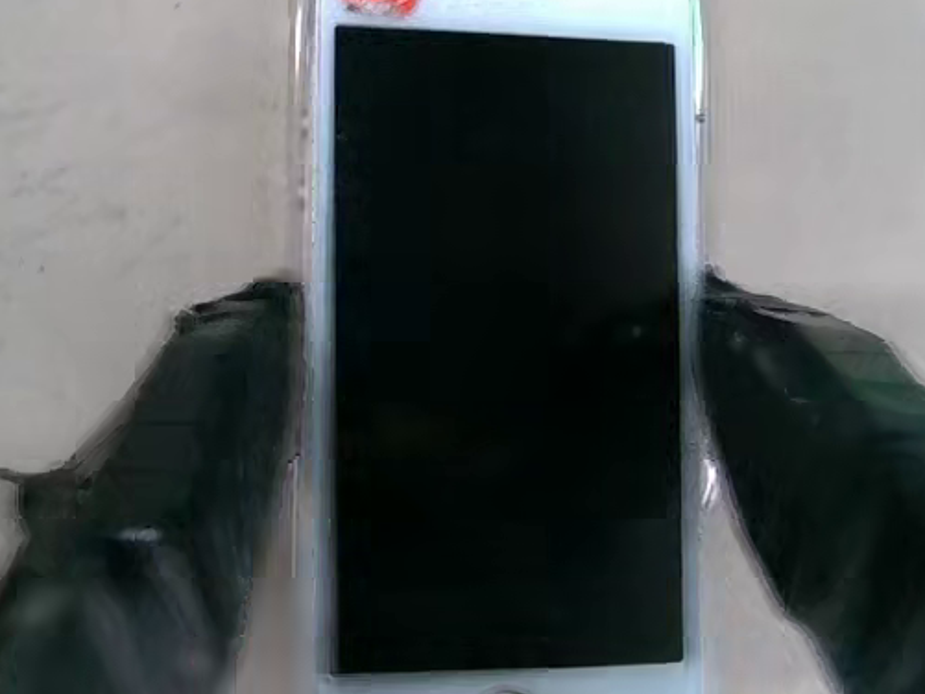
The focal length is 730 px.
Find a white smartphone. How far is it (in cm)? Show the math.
Pixel: (506, 263)
Opposite edges: (309, 308), (693, 306)
Span in pixels = sqrt((693 - 309)^2 + (308 - 306)^2) = 384 px
True span ≈ 5.1 cm
Depth = focal length * true span / span in pixels = 730 * 5.1 / 384 = 9.7 cm
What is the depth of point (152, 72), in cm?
10.0
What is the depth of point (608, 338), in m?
0.10
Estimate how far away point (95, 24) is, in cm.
9.8
